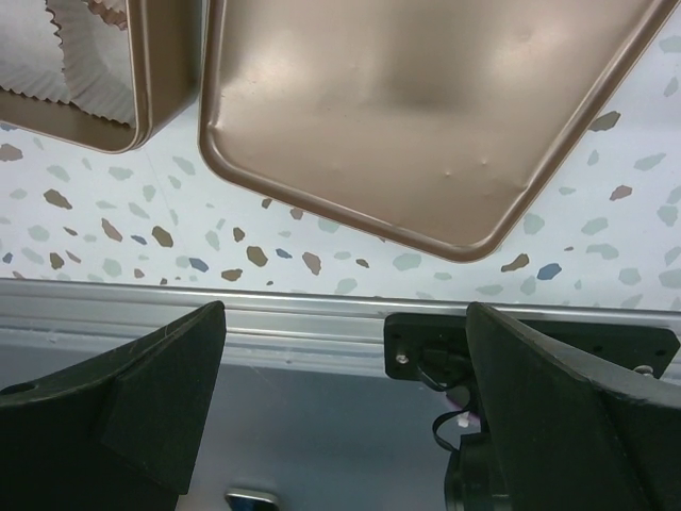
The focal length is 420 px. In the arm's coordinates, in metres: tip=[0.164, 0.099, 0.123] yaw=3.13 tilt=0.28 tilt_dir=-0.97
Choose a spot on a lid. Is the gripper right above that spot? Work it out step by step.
Lid: pixel (426, 106)
Going straight down, the gripper lands at: (380, 170)
Gap right in the picture ≈ 0.023 m
Gap up in the picture ≈ 0.037 m
Picture right, in the arm's axes = (cos(yaw), sin(yaw)) = (cos(3.13), sin(3.13)) = (-1.000, 0.012)
Picture up, in the arm's axes = (-sin(yaw), cos(yaw)) = (-0.012, -1.000)
Move = gap right × picture right + gap up × picture up = 0.023 × (-1.000, 0.012) + 0.037 × (-0.012, -1.000) = (-0.023, -0.037) m
Goal = tip + move = (0.164, 0.099) + (-0.023, -0.037) = (0.141, 0.062) m
Distance to move = √((-0.023)² + (-0.037)²) = 0.044 m
Lined up (within 0.02 m)? 0.044 ≥ 0.02, so no
